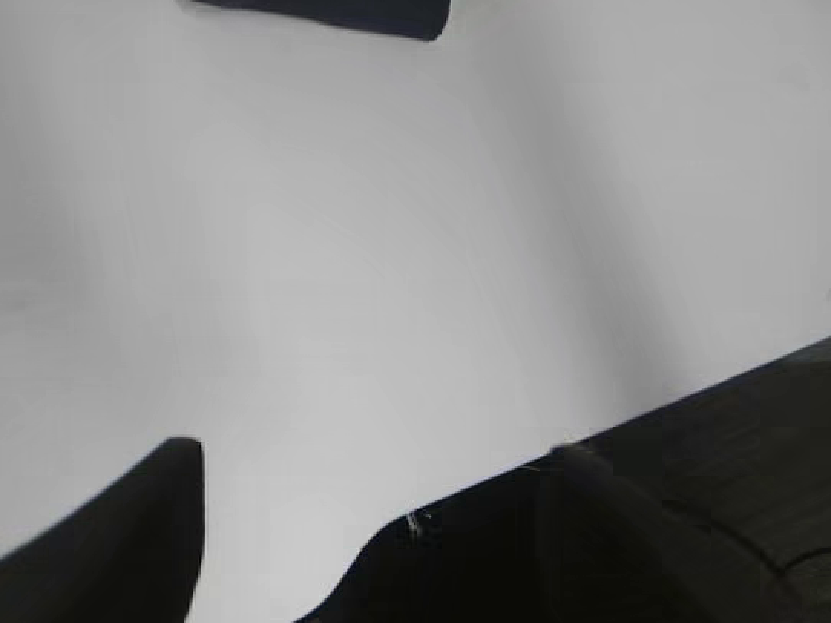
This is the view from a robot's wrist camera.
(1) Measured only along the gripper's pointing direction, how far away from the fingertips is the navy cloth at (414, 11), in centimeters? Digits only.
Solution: 31.4
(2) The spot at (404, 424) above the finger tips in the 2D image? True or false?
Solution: true
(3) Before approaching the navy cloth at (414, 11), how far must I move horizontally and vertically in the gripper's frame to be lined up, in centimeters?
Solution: right by 1.9 / up by 8.4
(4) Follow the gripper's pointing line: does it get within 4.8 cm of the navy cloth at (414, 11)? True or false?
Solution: false
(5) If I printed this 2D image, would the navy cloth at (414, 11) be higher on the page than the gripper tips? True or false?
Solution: true
